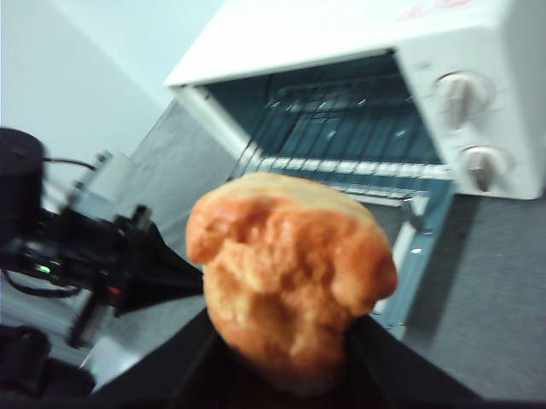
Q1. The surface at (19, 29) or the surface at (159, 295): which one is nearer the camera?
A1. The surface at (159, 295)

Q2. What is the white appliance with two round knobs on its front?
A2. A toaster oven

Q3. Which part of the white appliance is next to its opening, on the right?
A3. The panel with two knobs is to the right of the opening.

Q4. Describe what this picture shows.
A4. A golden-brown piece of bread is held up close to the camera in front of a white toaster oven with its door open, with a dark, blurry mechanical arm or device at the left.

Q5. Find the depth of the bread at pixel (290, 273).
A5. 3.1 inches

